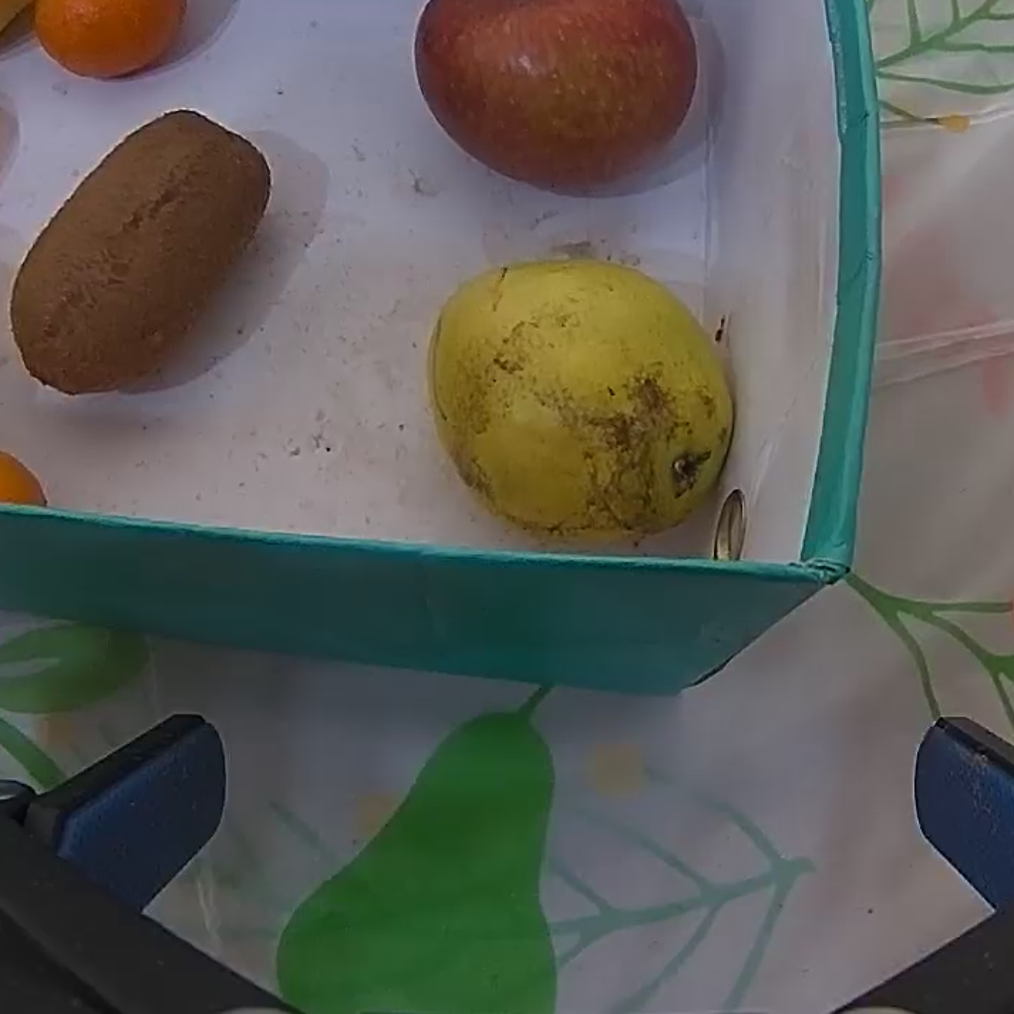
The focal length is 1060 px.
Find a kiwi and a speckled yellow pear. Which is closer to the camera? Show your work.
Kiwi: at (159, 223), depth ≈ 22.1 cm
Speckled yellow pear: at (578, 391), depth ≈ 19.5 cm
Comparison: 19.5 < 22.1
Closer to the camera: speckled yellow pear
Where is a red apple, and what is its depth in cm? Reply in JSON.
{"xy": [553, 50], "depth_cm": 22.7}
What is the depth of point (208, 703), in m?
0.222
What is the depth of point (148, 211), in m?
0.221
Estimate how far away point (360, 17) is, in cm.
28.5
